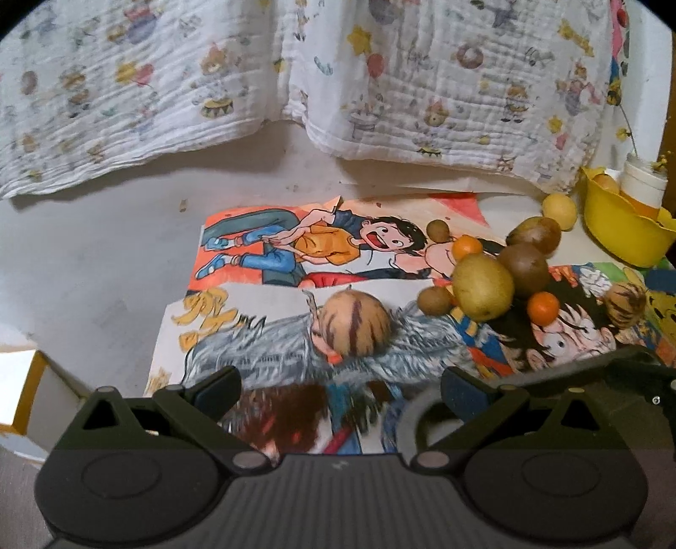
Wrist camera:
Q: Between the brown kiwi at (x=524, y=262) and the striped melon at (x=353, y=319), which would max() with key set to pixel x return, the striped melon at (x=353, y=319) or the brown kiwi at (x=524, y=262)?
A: The brown kiwi
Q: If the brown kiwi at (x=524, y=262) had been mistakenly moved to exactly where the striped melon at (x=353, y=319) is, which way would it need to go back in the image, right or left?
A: Right
